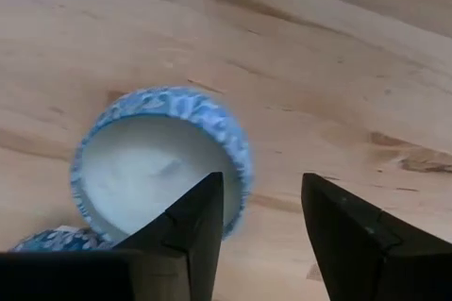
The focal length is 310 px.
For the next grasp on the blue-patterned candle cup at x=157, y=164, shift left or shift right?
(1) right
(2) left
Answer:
2
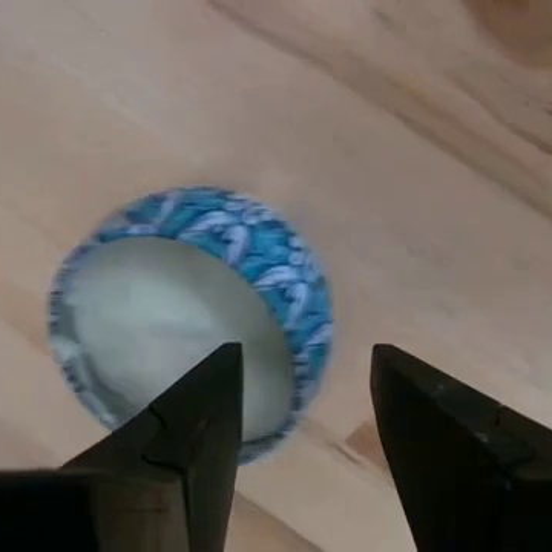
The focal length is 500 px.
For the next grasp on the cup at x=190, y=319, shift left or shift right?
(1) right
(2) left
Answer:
2
